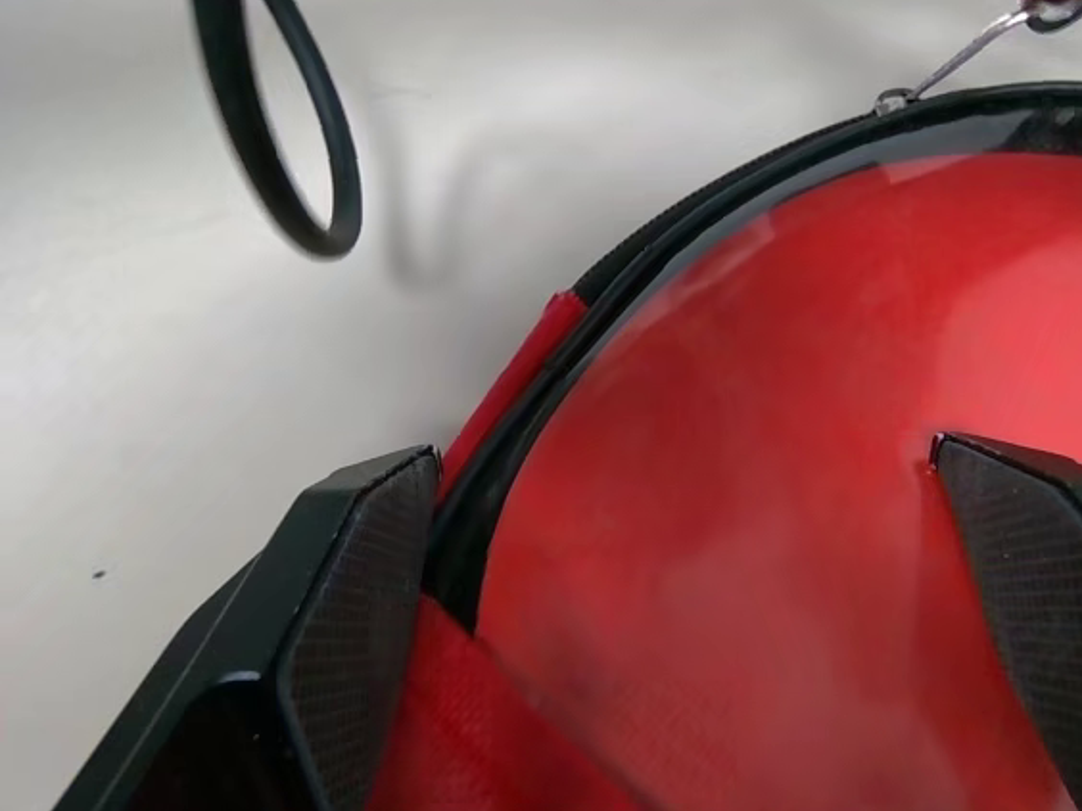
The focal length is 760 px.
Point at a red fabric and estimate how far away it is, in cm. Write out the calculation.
Location: (480, 777)
Edge pixels: (394, 734), (640, 807)
Size in the image = √((640 − 394)² + (807 − 734)²) = 257 px
Real size ≈ 2.8 cm
Depth = focal length × real size / size in the image = 760 × 2.8 / 257 = 8.3 cm
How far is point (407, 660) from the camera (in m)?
0.084
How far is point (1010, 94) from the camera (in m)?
0.122
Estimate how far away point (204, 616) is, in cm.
6.3
